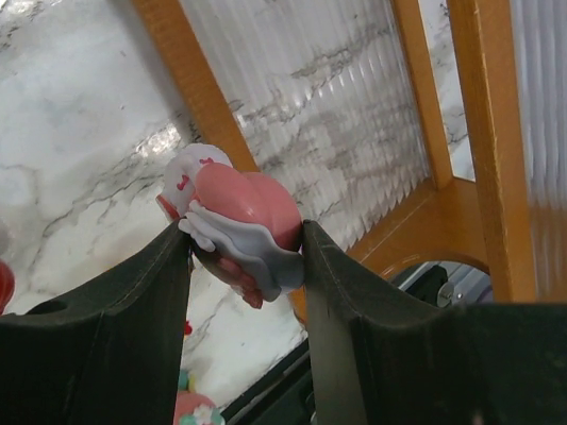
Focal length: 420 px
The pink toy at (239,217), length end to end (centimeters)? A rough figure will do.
About 6 cm
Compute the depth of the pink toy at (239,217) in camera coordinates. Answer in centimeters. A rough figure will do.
About 12 cm
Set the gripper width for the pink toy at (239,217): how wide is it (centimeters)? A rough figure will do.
About 3 cm
